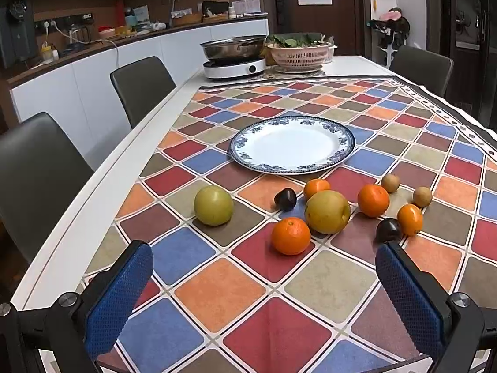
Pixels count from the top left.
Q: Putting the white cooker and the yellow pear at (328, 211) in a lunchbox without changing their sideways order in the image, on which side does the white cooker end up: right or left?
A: Left
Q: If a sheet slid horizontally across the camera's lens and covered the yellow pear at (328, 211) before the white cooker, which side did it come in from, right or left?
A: Right
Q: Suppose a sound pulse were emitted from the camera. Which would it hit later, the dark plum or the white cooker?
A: The white cooker
